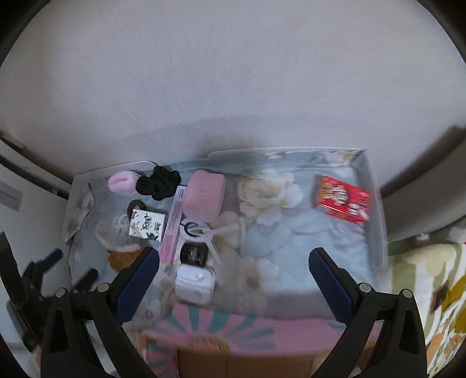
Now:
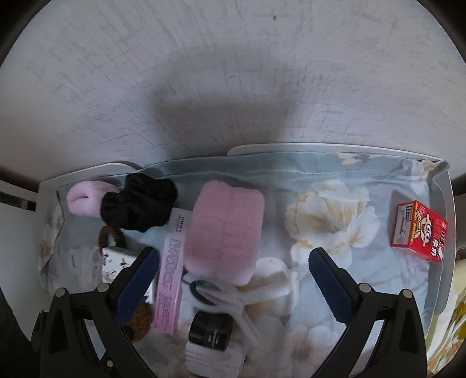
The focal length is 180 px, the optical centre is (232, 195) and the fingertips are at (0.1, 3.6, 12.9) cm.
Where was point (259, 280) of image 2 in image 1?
[221, 223]
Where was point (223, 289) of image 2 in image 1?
[201, 226]
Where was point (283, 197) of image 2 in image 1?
[237, 179]
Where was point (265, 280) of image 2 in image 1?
[225, 223]
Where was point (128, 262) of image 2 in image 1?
[149, 215]
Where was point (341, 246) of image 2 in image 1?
[273, 206]
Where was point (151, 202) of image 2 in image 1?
[168, 181]
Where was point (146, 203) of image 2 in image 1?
[165, 181]
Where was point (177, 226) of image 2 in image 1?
[180, 194]
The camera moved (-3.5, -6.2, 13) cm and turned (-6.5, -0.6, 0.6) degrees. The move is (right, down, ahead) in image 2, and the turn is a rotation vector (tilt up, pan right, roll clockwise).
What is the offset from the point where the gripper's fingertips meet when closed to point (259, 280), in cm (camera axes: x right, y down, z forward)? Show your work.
In image 1: (221, 223)
Lens distortion: too large to triangulate
Depth by eye ~ 14.7 cm
Right of the camera ~ 2.4 cm
Down from the camera ~ 7.6 cm
Offset = (right, down, depth) - fingertips = (2.4, 7.6, 14.7) - (0.1, 3.6, 12.9) = (2.3, 4.0, 1.8) cm
Between the fingers? no
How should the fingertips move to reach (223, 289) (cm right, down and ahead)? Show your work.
In image 1: (201, 226)
Lens distortion: too large to triangulate
Depth by eye ~ 14.1 cm
Right of the camera ~ -0.8 cm
Down from the camera ~ 8.2 cm
Offset = (right, down, depth) - fingertips = (-0.8, 8.2, 14.1) - (0.1, 3.6, 12.9) = (-0.9, 4.6, 1.2) cm
Between the fingers? no
